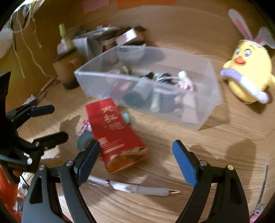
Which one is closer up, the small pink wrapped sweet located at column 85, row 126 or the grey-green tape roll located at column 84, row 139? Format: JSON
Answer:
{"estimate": "grey-green tape roll"}
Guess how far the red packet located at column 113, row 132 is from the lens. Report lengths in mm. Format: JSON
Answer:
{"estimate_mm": 142}
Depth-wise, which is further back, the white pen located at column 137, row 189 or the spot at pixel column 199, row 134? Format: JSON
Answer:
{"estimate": "spot at pixel column 199, row 134"}
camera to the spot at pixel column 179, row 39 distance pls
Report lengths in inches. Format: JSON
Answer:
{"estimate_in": 10.4}
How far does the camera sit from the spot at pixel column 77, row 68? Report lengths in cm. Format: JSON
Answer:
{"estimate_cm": 22.2}
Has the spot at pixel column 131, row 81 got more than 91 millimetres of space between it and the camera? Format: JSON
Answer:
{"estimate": true}
